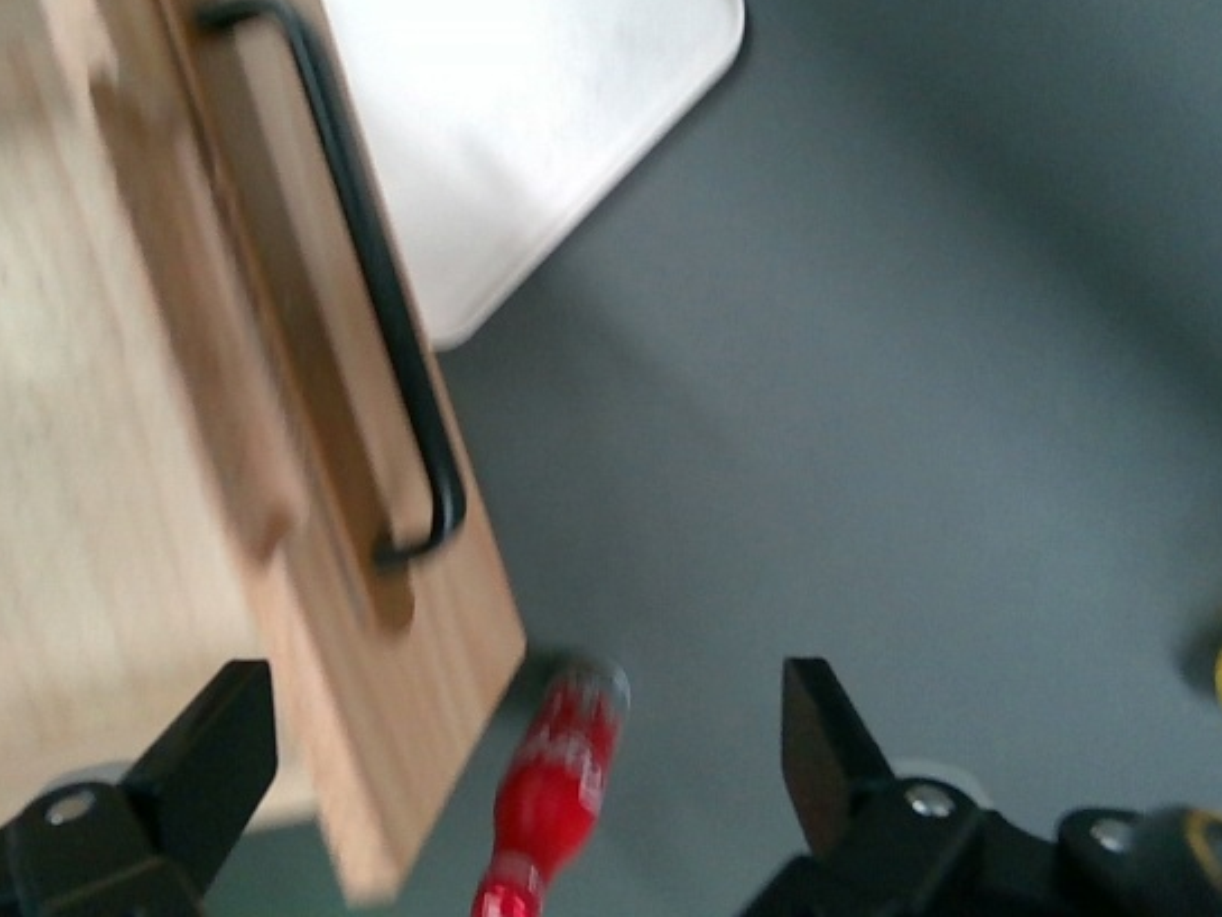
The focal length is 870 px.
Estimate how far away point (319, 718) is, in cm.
18.0
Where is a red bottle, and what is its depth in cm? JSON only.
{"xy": [550, 794], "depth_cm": 41.8}
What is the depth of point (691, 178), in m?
0.479
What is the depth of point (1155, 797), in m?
0.487
